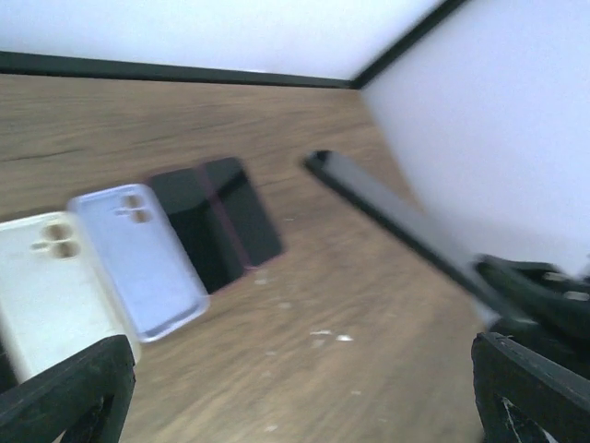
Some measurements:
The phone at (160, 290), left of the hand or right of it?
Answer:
Left for the phone at (160, 290).
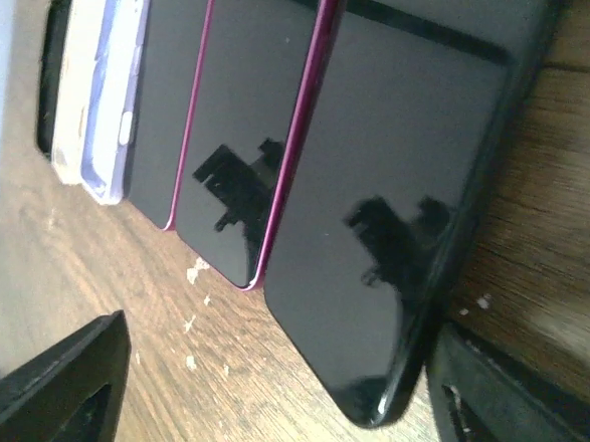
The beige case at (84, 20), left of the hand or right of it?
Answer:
Left for the beige case at (84, 20).
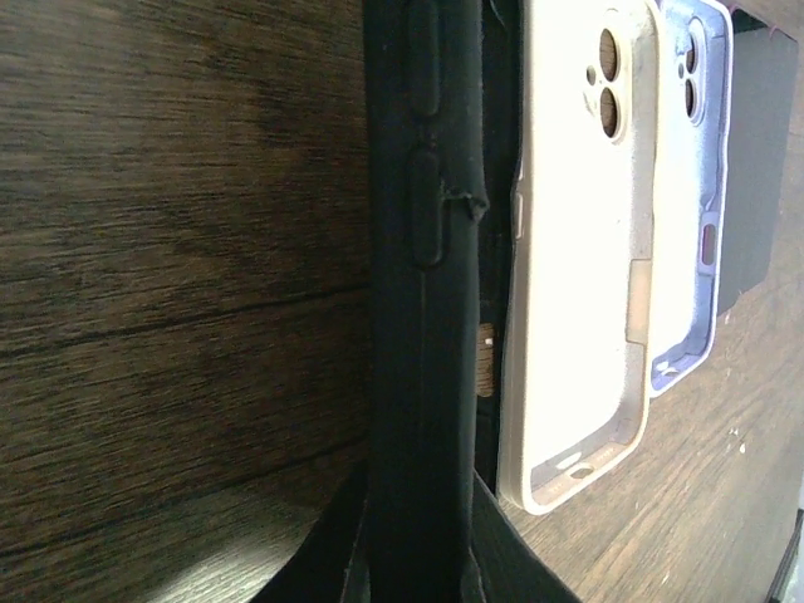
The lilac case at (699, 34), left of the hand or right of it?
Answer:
Right for the lilac case at (699, 34).
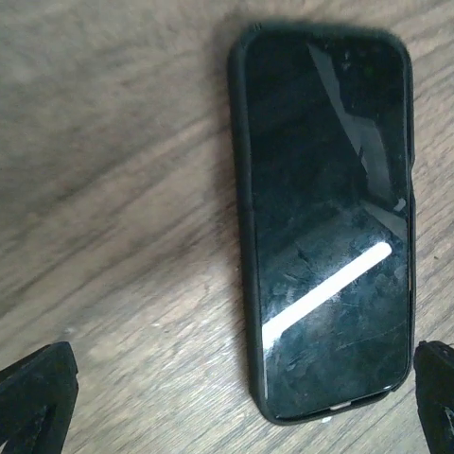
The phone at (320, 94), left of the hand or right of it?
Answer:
Right for the phone at (320, 94).
